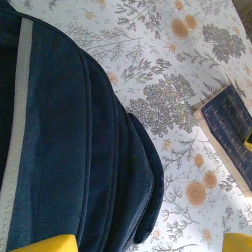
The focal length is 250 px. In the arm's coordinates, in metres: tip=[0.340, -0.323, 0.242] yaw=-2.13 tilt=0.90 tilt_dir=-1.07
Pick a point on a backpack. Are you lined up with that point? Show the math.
Backpack: at (54, 146)
Where the gripper would land if it went straight down: (45, 236)
Gap right in the image ~ -0.020 m (measured in the arm's xy plane; from this camera angle, the point appears right of the landing spot)
Gap up in the image ~ 0.068 m
Image right, in the arm's axes = (cos(yaw), sin(yaw)) = (cos(-2.13), sin(-2.13)) = (-0.531, -0.848)
Image up, in the arm's axes = (-sin(yaw), cos(yaw)) = (0.848, -0.531)
Move = gap right * image right + gap up * image up = -0.020 * (-0.531, -0.848) + 0.068 * (0.848, -0.531) = (0.068, -0.019) m
Goal = tip + move = (0.340, -0.323) + (0.068, -0.019) = (0.408, -0.342) m
Distance to move = sqrt(0.068**2 + (-0.019)**2) = 0.071 m
Lined up (within 0.02 m)? 0.071 >= 0.02, so no
